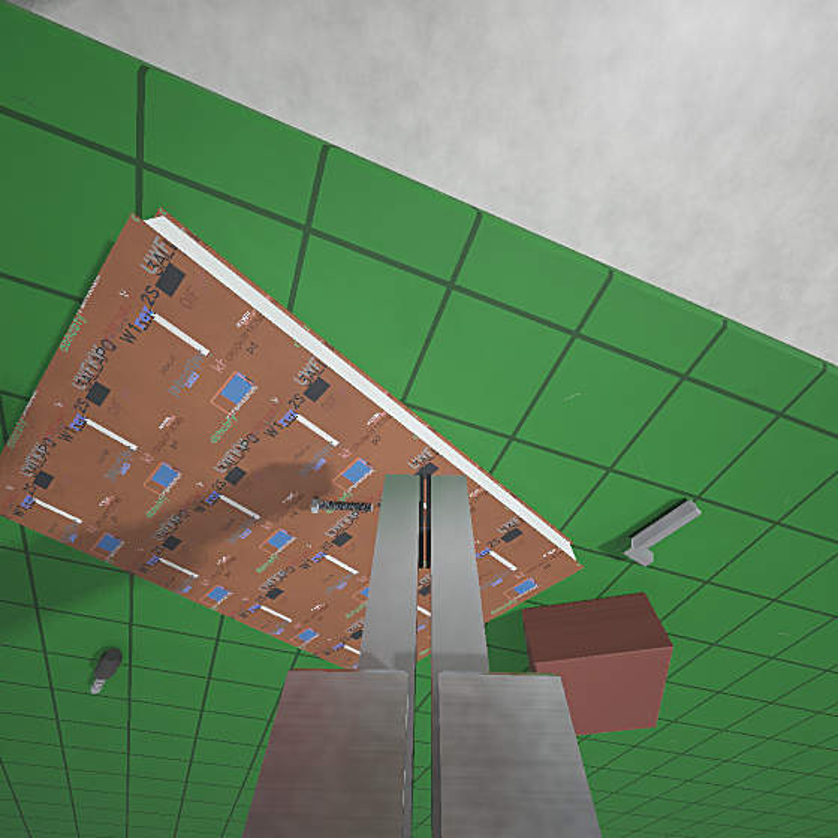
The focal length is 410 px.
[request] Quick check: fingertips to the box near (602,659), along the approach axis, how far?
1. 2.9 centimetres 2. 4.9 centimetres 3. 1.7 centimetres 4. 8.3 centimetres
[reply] 1
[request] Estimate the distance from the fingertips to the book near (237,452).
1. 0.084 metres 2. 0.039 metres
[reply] 1
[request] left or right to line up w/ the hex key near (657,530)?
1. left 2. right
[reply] 2
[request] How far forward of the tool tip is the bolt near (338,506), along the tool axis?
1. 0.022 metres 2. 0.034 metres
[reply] 2
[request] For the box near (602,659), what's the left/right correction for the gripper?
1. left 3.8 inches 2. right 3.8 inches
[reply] 2
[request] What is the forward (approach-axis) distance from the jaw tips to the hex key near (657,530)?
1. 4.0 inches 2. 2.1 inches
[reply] 2
